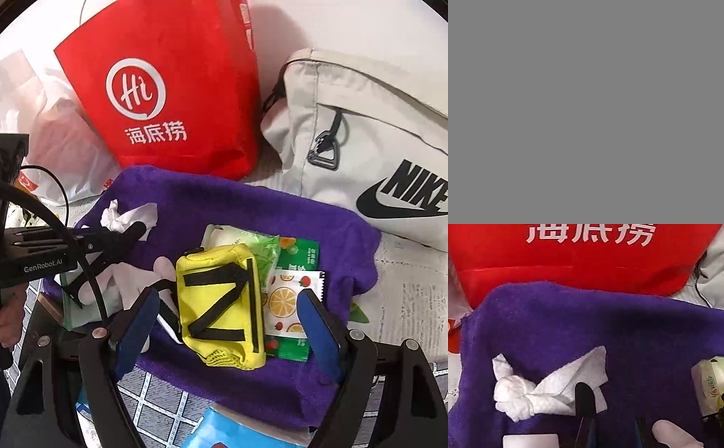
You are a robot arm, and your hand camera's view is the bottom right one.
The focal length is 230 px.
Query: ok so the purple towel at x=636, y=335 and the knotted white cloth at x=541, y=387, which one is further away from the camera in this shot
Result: Of the purple towel at x=636, y=335 and the knotted white cloth at x=541, y=387, the one with the larger depth is the purple towel.
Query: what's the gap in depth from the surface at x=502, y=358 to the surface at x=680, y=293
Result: Behind the surface at x=502, y=358, at a greater camera distance, sits the surface at x=680, y=293, by 10.9 cm.
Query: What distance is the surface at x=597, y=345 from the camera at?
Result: From the viewpoint of this photo, the surface at x=597, y=345 is 19.6 cm away.
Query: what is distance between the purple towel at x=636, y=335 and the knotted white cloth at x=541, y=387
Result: The segment joining the purple towel at x=636, y=335 and the knotted white cloth at x=541, y=387 has a length of 10.0 cm.
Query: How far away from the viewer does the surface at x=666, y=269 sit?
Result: Along the camera's viewing axis, the surface at x=666, y=269 is 19.9 cm out.
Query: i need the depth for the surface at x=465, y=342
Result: Along the camera's viewing axis, the surface at x=465, y=342 is 18.3 cm out.
